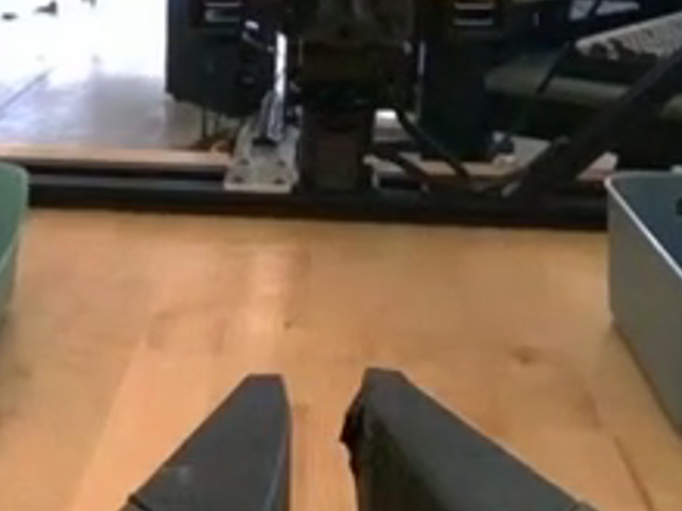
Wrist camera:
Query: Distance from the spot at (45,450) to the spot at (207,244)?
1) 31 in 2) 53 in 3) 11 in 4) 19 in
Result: 3) 11 in
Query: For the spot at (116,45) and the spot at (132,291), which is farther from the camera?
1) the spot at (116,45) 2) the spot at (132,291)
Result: 1) the spot at (116,45)
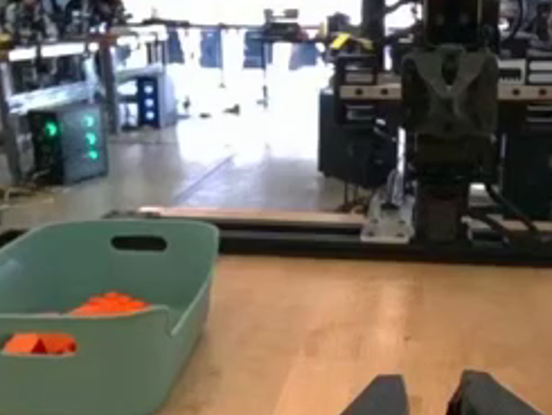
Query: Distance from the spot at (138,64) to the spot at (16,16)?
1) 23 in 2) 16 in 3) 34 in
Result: 3) 34 in
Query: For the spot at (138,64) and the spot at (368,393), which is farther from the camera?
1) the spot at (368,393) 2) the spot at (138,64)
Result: 2) the spot at (138,64)
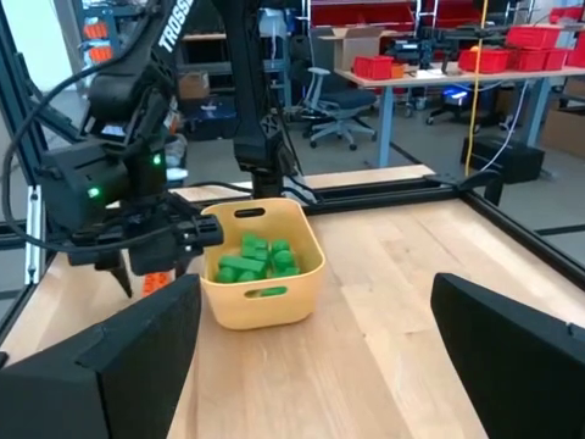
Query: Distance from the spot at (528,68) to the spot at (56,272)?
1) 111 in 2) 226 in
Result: 1) 111 in
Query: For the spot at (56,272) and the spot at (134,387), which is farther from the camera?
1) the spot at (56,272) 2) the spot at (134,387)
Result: 1) the spot at (56,272)
